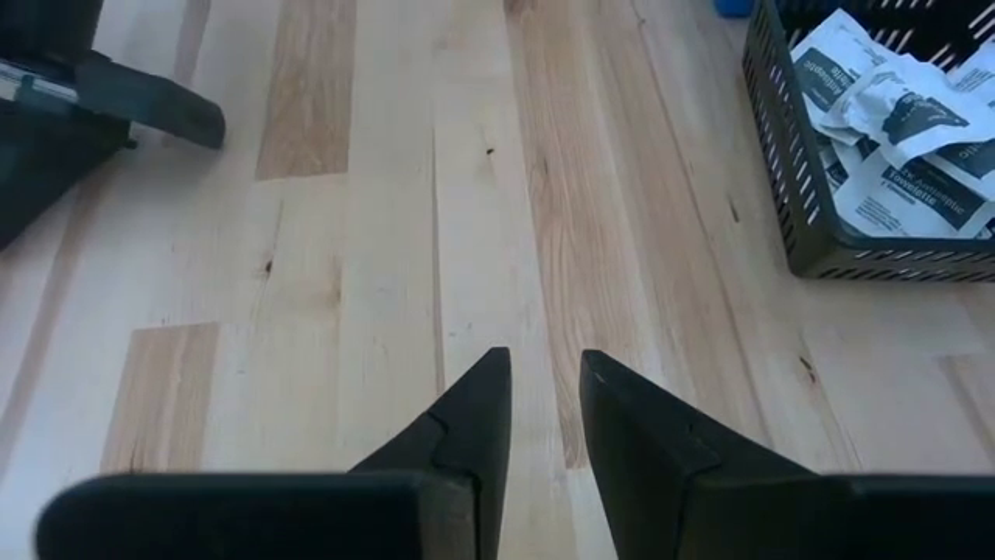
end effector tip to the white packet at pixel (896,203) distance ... 195 mm
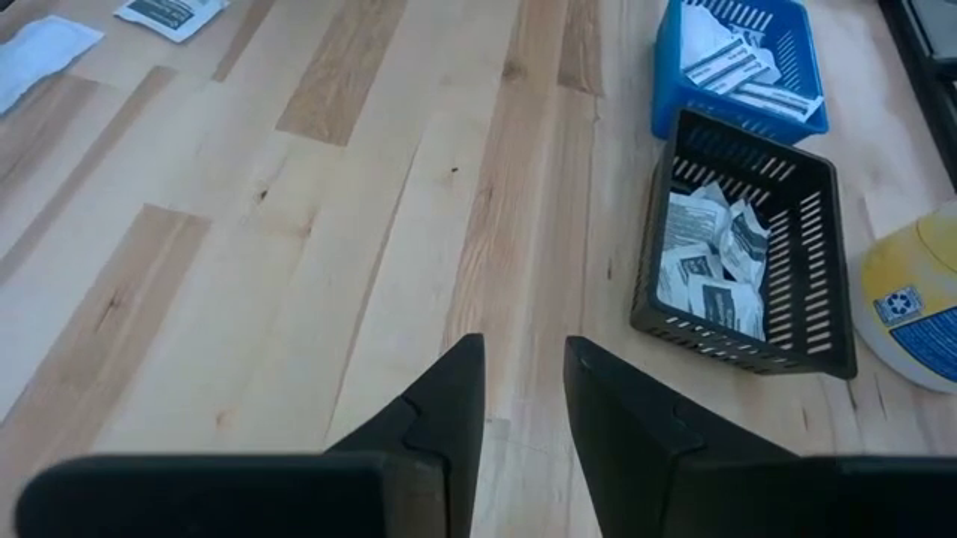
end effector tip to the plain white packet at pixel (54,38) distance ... 374 mm
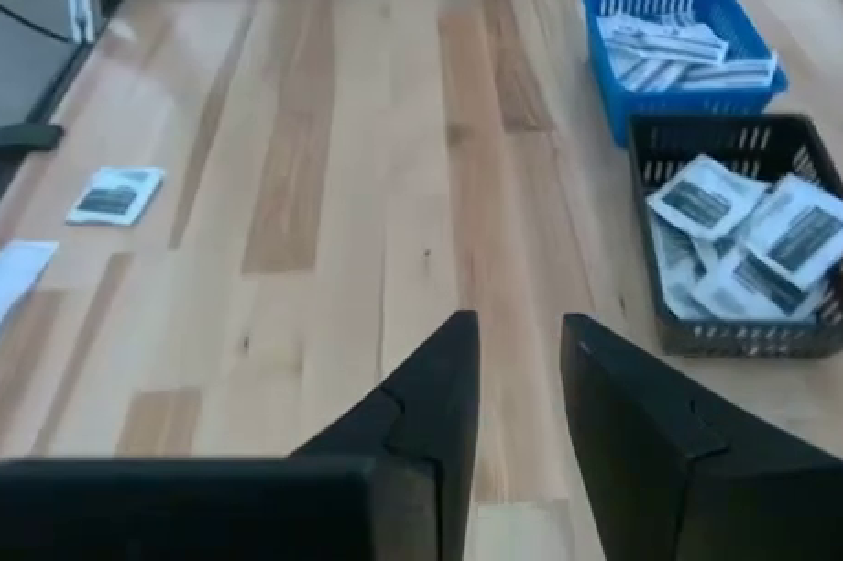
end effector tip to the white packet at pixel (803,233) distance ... 264 mm
